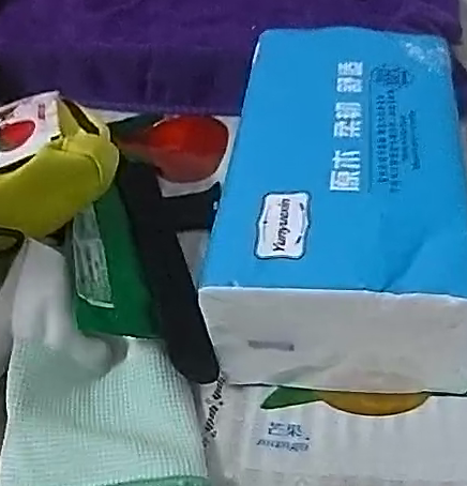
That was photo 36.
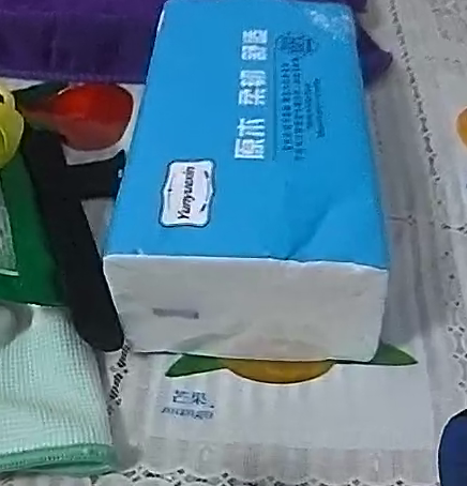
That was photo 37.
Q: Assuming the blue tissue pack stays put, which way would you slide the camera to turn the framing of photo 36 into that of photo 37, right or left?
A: right
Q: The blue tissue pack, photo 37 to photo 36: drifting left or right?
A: right
